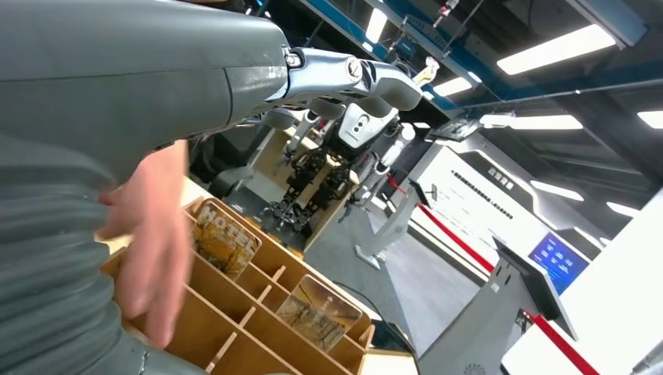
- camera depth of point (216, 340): 25 cm
